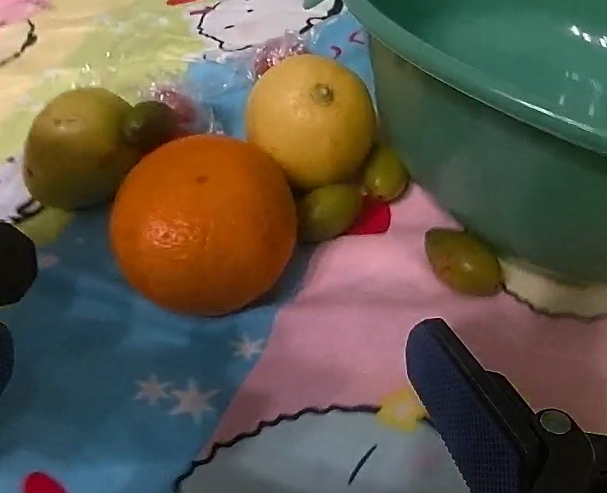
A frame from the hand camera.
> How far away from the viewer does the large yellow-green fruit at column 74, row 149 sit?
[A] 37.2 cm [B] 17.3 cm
[B] 17.3 cm
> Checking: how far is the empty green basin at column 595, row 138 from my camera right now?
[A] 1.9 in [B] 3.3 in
[B] 3.3 in
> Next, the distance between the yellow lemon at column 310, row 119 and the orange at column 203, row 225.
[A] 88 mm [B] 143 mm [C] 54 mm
[C] 54 mm
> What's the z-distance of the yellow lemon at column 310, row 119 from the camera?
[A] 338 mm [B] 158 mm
[B] 158 mm
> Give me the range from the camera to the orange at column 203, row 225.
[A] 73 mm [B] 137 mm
[B] 137 mm
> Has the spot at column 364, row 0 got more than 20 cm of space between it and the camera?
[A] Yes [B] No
[B] No
